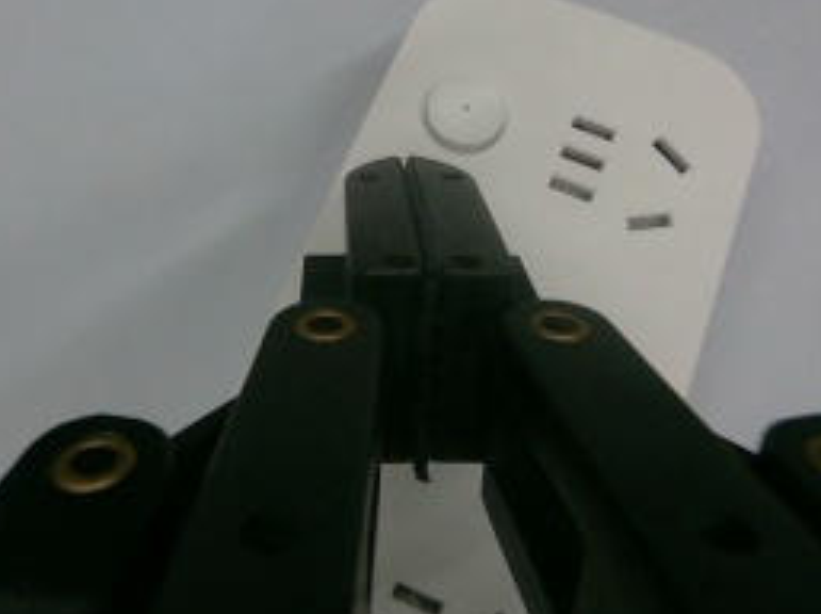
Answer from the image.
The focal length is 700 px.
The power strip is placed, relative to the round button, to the right in this shot.
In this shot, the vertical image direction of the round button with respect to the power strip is up.
